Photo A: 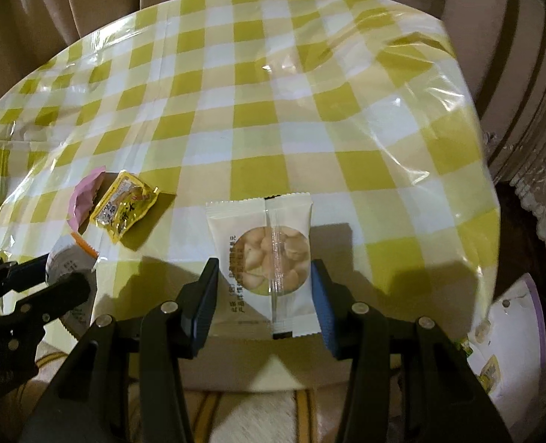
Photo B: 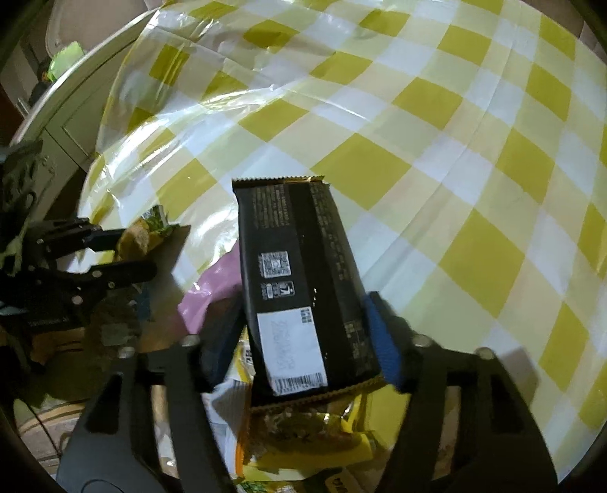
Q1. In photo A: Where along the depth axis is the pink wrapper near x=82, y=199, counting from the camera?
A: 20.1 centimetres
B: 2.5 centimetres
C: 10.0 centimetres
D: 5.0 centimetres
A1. A

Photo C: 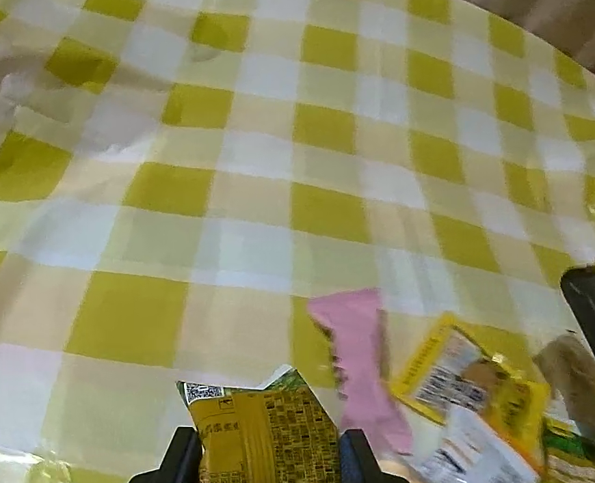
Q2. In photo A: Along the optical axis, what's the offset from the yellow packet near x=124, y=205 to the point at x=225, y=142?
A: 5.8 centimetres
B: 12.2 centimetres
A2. A

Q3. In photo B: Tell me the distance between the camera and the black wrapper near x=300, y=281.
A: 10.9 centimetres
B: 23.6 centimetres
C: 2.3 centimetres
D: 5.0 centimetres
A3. A

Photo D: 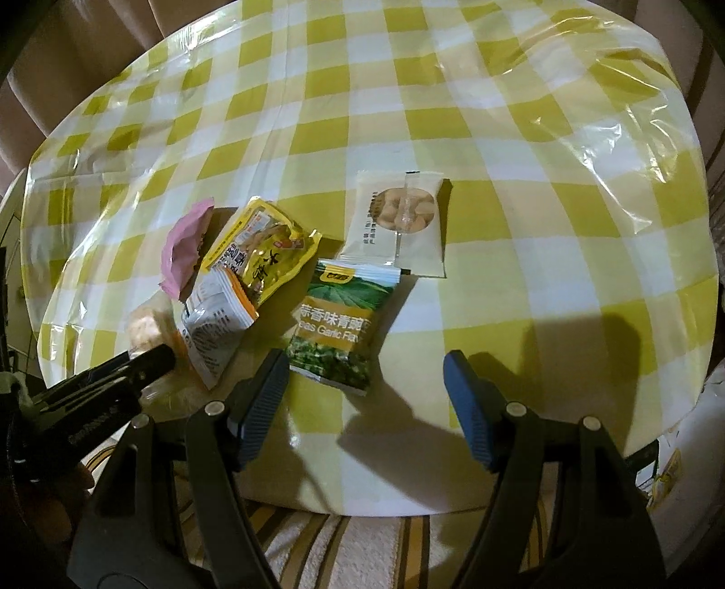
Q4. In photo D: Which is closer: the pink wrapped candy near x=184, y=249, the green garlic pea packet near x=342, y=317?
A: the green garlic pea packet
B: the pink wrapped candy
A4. A

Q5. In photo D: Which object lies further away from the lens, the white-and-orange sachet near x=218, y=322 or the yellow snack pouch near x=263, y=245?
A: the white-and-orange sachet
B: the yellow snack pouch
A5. B

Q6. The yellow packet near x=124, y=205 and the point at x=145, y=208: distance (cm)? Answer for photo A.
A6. 2.4 centimetres

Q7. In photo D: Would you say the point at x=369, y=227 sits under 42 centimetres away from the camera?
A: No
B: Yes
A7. B

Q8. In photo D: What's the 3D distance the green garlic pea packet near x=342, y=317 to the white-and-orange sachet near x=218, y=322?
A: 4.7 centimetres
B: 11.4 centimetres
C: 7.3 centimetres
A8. C

